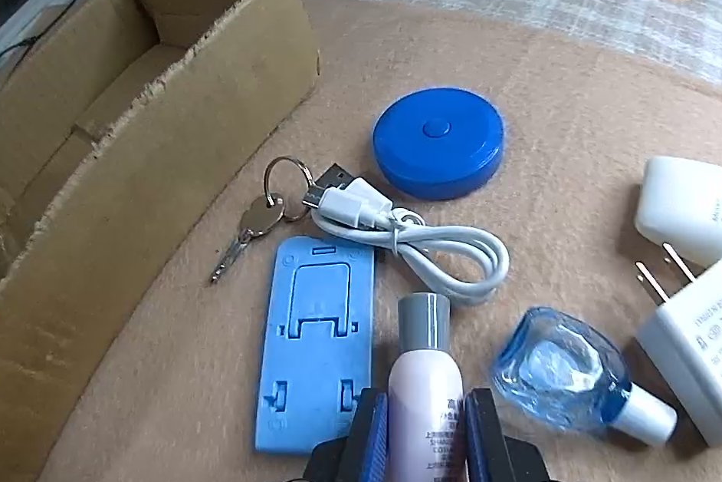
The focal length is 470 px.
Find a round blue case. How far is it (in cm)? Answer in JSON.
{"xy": [438, 140], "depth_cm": 16.9}
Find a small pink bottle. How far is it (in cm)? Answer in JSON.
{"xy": [428, 416], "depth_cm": 11.5}
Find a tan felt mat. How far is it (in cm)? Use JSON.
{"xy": [576, 70], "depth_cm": 19.6}
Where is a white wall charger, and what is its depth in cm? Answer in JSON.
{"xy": [718, 347], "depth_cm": 11.4}
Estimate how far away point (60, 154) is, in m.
0.221
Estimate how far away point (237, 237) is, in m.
0.176
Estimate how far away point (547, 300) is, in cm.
15.1
